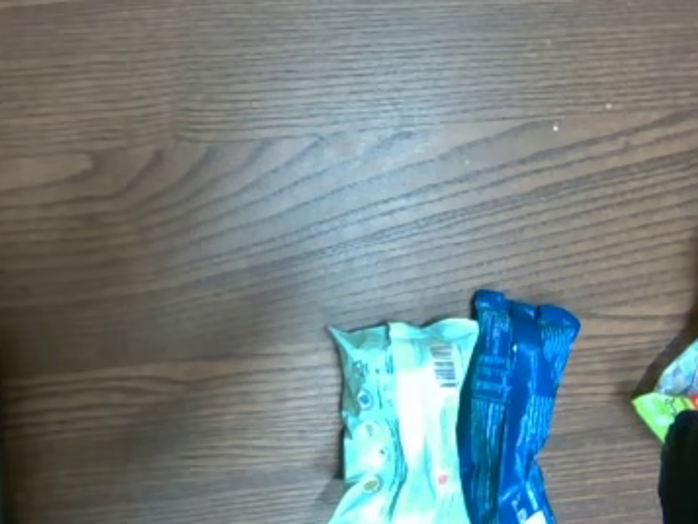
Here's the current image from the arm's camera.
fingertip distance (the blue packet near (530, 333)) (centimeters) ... 30
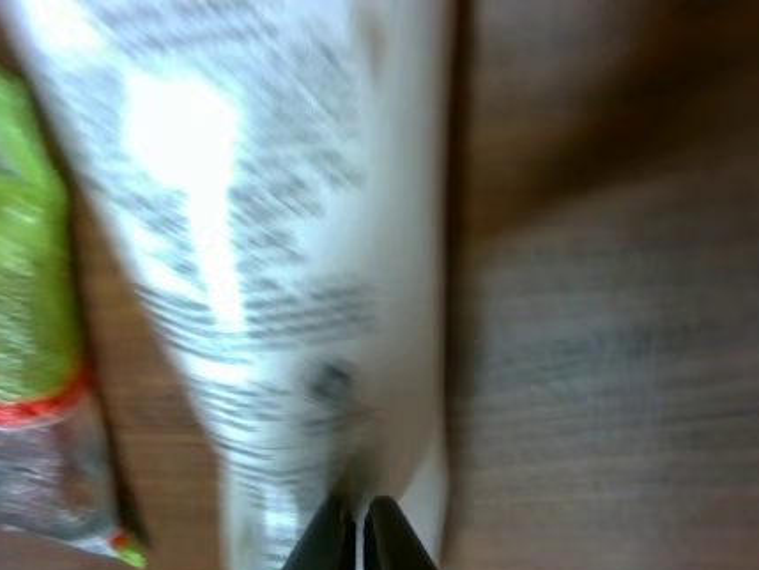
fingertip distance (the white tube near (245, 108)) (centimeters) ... 7
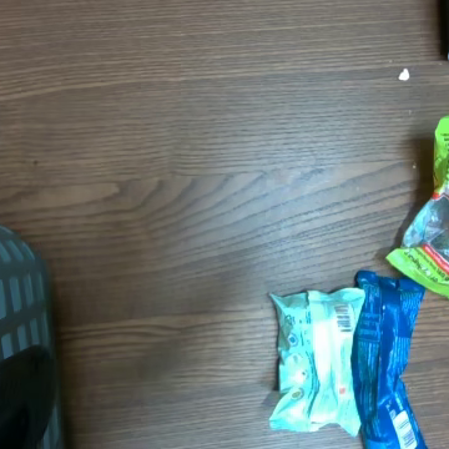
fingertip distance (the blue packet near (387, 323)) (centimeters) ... 29
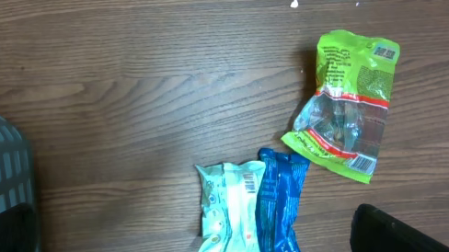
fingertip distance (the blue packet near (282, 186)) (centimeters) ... 29
